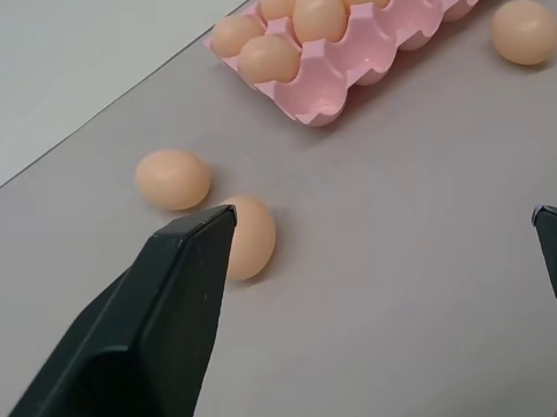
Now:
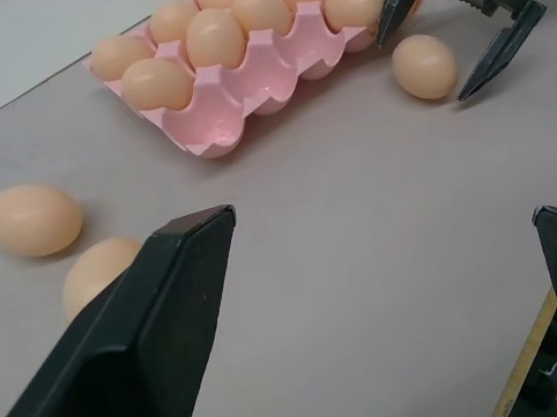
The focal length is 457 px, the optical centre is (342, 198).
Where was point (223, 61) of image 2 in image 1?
[327, 36]
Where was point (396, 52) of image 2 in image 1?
[495, 18]
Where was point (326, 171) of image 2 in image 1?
[424, 138]
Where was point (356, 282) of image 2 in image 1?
[452, 241]
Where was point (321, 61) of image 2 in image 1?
[419, 32]
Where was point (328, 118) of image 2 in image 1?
[426, 87]
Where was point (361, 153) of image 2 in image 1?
[457, 120]
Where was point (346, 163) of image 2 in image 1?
[443, 130]
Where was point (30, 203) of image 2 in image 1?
[169, 166]
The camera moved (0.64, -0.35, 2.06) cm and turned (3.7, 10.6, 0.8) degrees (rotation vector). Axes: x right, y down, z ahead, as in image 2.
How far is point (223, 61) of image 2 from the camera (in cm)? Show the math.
Same point in image 1: (327, 36)
Lens distortion: small
Corrected for the turn = (327, 36) rotated by (-3.7, -10.6, -0.8) degrees = (240, 66)
Parallax in x = 240 - 223 = 17 px
Pixels from centre = 240 - 342 = -102 px
Depth = (focal length × move right - pixels from centre × move ahead) / parallax = (457 × 0.64 - (-102) × 2.06) / 17 = (292.48 - (-210.12)) / 17 = 502.6 / 17 = 29.6 cm
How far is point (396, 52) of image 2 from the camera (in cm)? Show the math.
Same point in image 1: (495, 18)
Lens distortion: small
Corrected for the turn = (495, 18) rotated by (-3.7, -10.6, -0.8) degrees = (401, 57)
Parallax in x = 401 - 396 = 5 px, too small to triangulate
Estimated depth ≈ 30.0 cm
